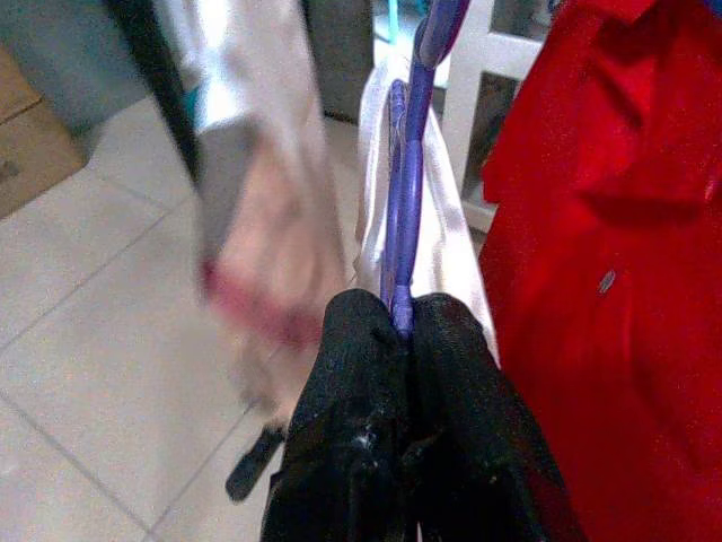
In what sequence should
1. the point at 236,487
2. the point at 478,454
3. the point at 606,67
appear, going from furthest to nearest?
the point at 236,487
the point at 606,67
the point at 478,454

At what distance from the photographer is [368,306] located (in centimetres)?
8.4

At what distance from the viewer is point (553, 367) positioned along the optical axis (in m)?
0.31

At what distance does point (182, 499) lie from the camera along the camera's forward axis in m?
0.78

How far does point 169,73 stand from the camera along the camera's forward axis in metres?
0.35

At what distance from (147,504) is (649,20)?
0.92 metres

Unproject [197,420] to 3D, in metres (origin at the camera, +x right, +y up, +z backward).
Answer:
(-0.313, -0.294, -0.861)

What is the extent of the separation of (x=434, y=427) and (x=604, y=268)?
238 millimetres

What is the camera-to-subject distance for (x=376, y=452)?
0.06 m

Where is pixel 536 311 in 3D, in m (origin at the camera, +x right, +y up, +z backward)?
(0.120, -0.032, -0.314)

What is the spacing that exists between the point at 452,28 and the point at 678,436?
248mm

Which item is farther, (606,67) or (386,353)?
(606,67)

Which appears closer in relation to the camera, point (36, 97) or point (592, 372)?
point (592, 372)

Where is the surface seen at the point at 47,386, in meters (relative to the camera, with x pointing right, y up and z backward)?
(-0.641, -0.247, -0.920)

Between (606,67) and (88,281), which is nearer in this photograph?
(606,67)

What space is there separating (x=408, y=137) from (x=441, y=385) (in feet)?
0.16

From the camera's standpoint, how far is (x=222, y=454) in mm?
818

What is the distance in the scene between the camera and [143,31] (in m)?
0.33

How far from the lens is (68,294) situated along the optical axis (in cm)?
106.1

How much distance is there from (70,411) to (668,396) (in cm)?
100.4

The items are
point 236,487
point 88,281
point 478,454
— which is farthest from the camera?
point 88,281

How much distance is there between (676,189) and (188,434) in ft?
2.84

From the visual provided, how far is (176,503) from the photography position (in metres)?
0.77
